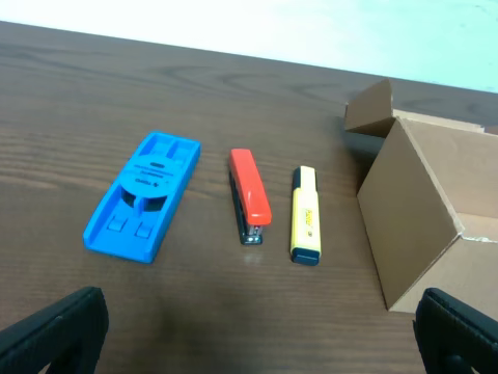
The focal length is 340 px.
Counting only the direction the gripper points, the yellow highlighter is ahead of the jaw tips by 17.9 cm.
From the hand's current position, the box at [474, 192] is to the right.
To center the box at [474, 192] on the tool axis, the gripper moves 21.6 cm right and 8.0 cm down.
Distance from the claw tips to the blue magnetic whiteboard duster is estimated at 20.4 cm.
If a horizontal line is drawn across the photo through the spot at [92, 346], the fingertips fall above it.
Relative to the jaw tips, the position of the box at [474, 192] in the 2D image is higher.
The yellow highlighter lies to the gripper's right.
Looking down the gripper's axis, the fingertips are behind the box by 22.9 cm.
